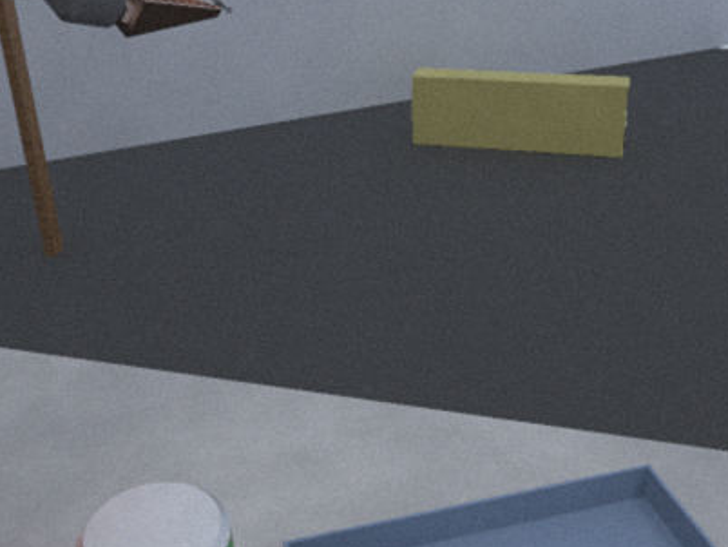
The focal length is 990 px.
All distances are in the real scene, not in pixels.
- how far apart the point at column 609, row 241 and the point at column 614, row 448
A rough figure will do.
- approx 2.3 meters
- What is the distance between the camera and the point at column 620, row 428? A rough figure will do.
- Looks like 2.1 meters.
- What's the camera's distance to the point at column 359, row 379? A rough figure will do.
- I'd estimate 2.3 meters.
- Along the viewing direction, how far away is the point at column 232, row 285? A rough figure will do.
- It's 2.7 meters away.
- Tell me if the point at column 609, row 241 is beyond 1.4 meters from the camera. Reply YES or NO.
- YES.
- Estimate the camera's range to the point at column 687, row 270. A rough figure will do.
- Maybe 2.7 meters.
